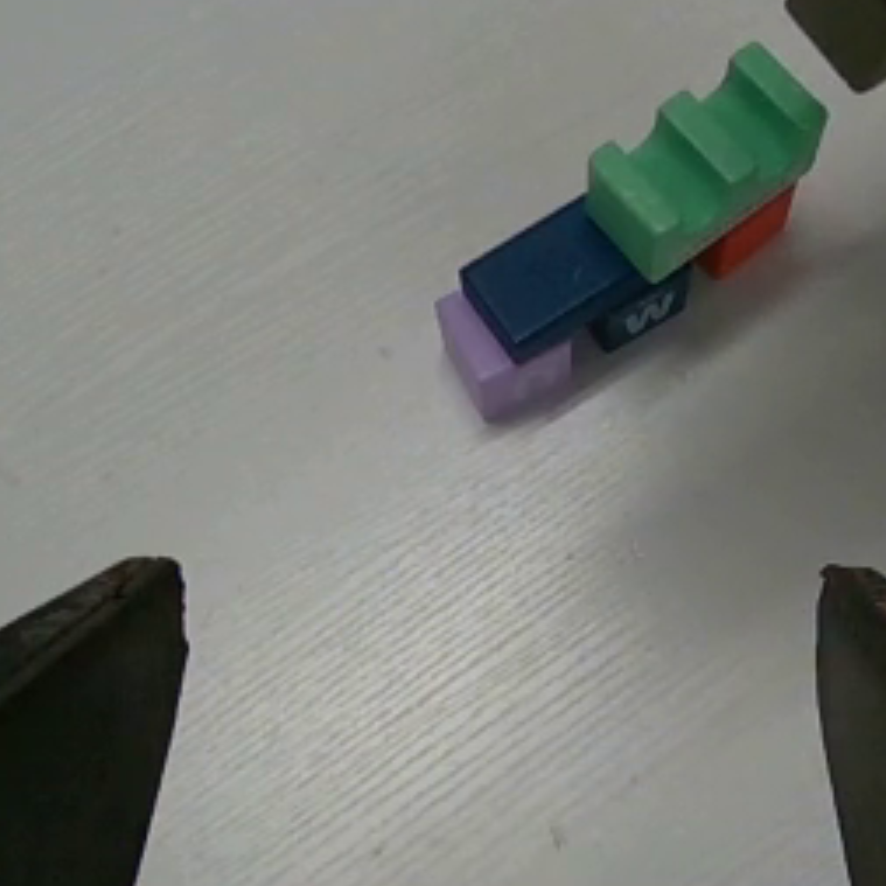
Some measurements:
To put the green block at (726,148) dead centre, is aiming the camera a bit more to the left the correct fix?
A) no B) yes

A) no

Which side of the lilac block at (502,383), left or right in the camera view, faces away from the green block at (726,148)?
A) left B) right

A) left

